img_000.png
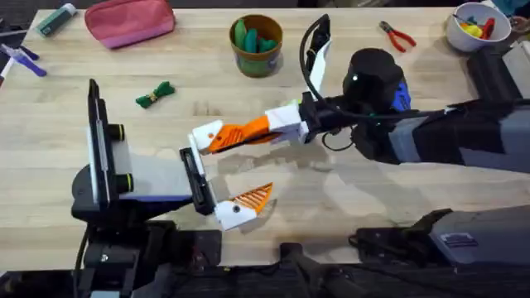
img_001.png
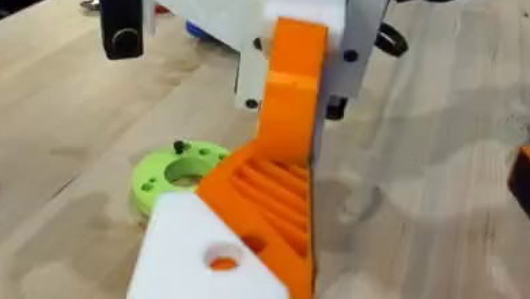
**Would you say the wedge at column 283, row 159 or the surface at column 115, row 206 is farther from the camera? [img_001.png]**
The surface at column 115, row 206.

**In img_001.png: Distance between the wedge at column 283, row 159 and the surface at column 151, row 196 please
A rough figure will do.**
Around 22 centimetres.

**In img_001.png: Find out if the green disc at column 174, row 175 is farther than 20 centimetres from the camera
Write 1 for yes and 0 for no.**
1

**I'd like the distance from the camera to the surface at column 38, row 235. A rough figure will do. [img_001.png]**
Around 38 centimetres.

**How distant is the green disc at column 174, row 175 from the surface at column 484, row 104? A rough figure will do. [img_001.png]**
Around 34 centimetres.

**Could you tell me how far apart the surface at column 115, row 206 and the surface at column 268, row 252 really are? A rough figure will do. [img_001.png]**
Around 29 centimetres.

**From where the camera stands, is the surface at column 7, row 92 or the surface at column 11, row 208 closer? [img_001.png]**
The surface at column 11, row 208.

